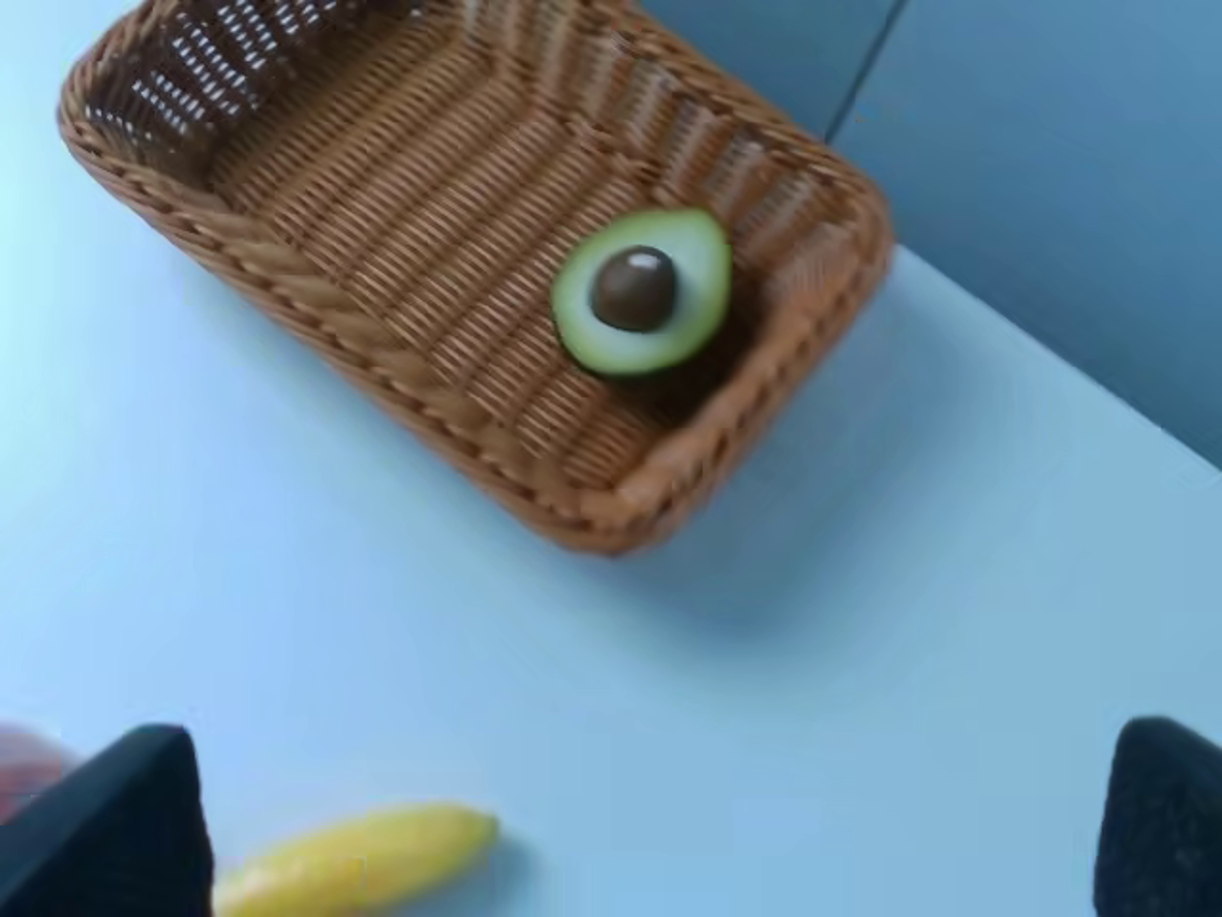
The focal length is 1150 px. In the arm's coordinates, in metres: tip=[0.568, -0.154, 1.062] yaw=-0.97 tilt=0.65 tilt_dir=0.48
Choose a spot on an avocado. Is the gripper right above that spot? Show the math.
Avocado: at (642, 287)
Going straight down, the gripper lands at: (541, 762)
Gap right in the picture ~ 0.035 m
Gap up in the picture ~ 0.177 m
Picture right, in the arm's axes = (cos(yaw), sin(yaw)) = (cos(-0.97), sin(-0.97)) = (0.565, -0.825)
Picture up, in the arm's axes = (-sin(yaw), cos(yaw)) = (0.825, 0.565)
Move = gap right * picture right + gap up * picture up = 0.035 * (0.565, -0.825) + 0.177 * (0.825, 0.565) = (0.166, 0.071) m
Target = tip + move = (0.568, -0.154) + (0.166, 0.071) = (0.734, -0.083) m
Distance to move = sqrt(0.166**2 + 0.071**2) = 0.181 m
Lined up (within 0.02 m)? 0.181 >= 0.02, so no
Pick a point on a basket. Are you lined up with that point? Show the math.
Basket: at (388, 167)
Going straight down, the gripper lands at: (541, 762)
Gap right in the picture ~ -0.070 m
Gap up in the picture ~ 0.254 m
Picture right, in the arm's axes = (cos(yaw), sin(yaw)) = (cos(-0.97), sin(-0.97)) = (0.565, -0.825)
Picture up, in the arm's axes = (-sin(yaw), cos(yaw)) = (0.825, 0.565)
Move = gap right * picture right + gap up * picture up = -0.070 * (0.565, -0.825) + 0.254 * (0.825, 0.565) = (0.170, 0.201) m
Target = tip + move = (0.568, -0.154) + (0.170, 0.201) = (0.738, 0.047) m
Distance to move = sqrt(0.170**2 + 0.201**2) = 0.263 m
Lined up (within 0.02 m)? 0.263 >= 0.02, so no
